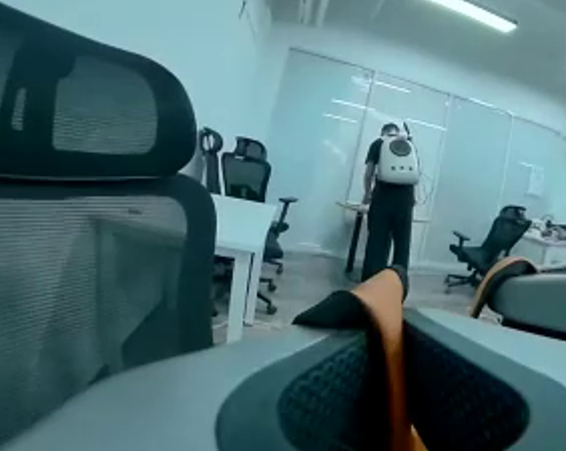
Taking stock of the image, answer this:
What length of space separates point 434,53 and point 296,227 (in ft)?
9.802

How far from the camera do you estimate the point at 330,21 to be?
3268 millimetres

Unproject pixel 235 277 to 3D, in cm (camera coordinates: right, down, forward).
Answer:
(-17.4, 19.1, 117.5)

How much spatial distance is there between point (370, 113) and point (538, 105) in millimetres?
2904

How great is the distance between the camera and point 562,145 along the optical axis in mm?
3454

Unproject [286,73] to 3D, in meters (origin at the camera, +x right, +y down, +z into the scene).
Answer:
(-0.043, -1.818, 3.445)

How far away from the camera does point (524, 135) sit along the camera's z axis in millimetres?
3459

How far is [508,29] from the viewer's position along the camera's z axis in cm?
216.4

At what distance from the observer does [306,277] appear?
3.122 m

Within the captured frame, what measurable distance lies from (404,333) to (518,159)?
494.6 cm

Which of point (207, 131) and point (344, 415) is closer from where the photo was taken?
point (344, 415)

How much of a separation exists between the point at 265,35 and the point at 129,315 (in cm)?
362.2

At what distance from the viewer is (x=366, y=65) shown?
133.03 inches

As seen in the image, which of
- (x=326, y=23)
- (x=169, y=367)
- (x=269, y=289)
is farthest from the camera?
(x=326, y=23)

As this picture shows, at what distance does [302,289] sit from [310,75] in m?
2.478

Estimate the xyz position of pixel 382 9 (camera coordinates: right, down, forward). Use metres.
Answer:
(1.124, -2.799, 3.150)

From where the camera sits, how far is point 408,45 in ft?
10.766

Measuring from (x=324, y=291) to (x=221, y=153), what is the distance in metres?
1.549

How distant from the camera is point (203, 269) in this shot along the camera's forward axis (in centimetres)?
52.6

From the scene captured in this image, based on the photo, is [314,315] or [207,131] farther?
[207,131]

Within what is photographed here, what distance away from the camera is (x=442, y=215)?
3.704m

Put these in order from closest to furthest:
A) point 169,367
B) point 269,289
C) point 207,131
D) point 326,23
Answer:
point 169,367 → point 207,131 → point 269,289 → point 326,23

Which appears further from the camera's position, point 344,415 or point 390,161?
point 390,161
